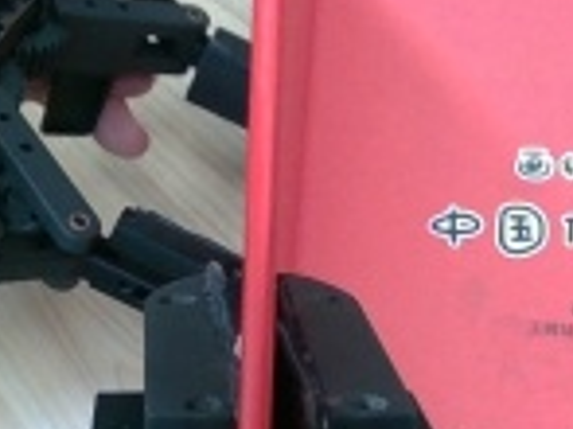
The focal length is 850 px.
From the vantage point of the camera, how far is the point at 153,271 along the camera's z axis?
19.8cm

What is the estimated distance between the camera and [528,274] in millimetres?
189

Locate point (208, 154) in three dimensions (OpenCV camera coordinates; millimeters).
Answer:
(-30, -23, 324)

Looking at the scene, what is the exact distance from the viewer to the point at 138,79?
25.7 cm

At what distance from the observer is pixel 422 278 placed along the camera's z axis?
0.621 feet

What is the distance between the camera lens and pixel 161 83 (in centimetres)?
34.1

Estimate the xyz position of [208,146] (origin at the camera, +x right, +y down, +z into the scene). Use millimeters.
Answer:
(-31, -26, 325)

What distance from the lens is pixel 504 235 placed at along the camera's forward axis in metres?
0.191

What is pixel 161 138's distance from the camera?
334mm

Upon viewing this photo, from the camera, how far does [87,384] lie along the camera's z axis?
31.5 cm

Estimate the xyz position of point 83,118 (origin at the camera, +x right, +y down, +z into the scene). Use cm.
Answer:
(-6.3, -2.9, 26.0)

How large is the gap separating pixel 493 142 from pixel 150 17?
0.345ft

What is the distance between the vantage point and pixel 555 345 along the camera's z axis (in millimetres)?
187
